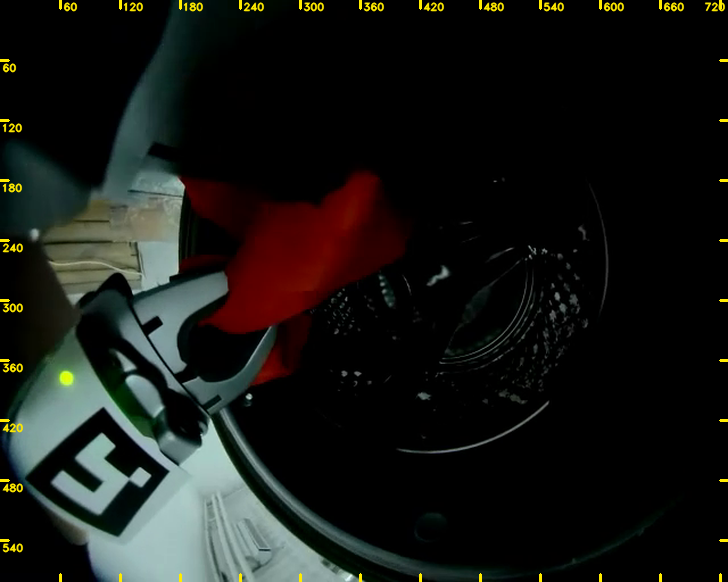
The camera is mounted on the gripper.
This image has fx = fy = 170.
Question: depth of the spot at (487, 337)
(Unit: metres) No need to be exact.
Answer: 0.38

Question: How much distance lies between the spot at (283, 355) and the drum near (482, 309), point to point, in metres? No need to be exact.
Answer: 0.45

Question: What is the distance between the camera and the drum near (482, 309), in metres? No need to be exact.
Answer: 0.39

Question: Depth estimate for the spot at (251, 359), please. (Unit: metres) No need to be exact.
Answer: 0.12

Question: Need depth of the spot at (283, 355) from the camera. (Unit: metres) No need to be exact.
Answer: 0.15

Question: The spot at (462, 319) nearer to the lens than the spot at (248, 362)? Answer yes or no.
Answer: No.

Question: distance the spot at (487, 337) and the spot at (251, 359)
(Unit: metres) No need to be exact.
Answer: 0.50

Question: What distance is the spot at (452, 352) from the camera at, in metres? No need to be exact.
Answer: 0.43

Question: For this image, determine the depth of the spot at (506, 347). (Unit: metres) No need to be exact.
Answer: 0.35

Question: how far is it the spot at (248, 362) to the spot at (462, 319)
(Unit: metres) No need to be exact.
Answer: 0.46

